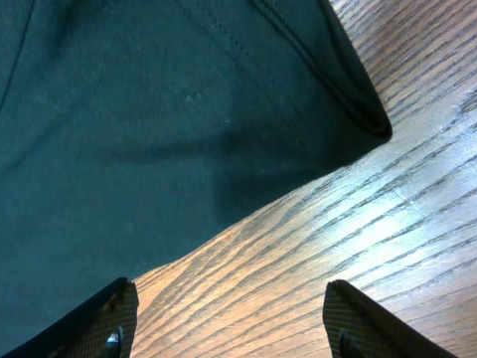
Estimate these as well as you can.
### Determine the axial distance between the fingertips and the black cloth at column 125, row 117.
around 68 mm

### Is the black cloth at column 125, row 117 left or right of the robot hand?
left

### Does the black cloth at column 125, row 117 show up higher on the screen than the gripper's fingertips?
yes

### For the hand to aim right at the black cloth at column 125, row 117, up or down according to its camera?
up

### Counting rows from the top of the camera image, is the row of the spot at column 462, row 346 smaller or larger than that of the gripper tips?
larger

